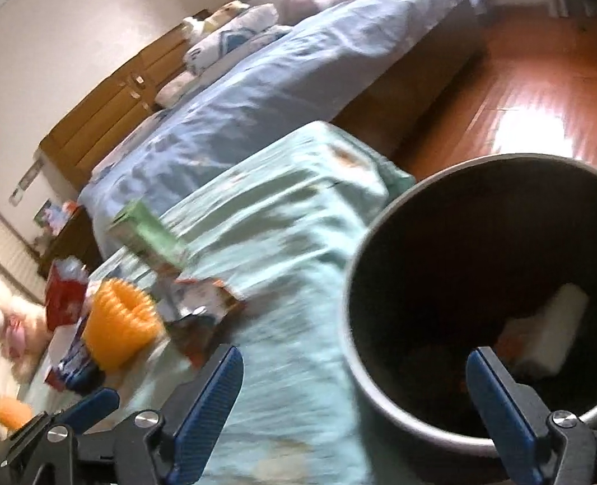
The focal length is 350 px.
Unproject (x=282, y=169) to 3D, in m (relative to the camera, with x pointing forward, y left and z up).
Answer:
(0.349, 0.017, 0.074)

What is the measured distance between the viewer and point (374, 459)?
0.466 feet

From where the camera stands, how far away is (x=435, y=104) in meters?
1.249

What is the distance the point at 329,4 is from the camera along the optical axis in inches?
71.24

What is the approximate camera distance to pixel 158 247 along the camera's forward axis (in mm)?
332

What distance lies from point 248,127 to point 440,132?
0.735 m

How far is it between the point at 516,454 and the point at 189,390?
3.45 inches

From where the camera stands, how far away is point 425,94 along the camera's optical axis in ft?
3.659

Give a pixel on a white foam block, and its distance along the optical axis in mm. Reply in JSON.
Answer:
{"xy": [554, 332], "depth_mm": 211}

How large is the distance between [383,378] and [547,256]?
0.172 metres

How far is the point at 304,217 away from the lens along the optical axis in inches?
10.75

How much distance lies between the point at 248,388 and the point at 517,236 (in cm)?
22.8

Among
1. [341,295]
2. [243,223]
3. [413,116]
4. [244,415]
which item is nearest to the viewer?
[244,415]

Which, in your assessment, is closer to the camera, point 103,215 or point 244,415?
point 244,415

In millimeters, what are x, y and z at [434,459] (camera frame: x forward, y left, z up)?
(141, -65, -111)

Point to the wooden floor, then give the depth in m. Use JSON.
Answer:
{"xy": [540, 119], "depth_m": 0.876}

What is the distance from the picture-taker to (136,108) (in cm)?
222.2

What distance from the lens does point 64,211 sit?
193.7cm

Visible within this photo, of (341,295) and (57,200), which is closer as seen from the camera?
(341,295)
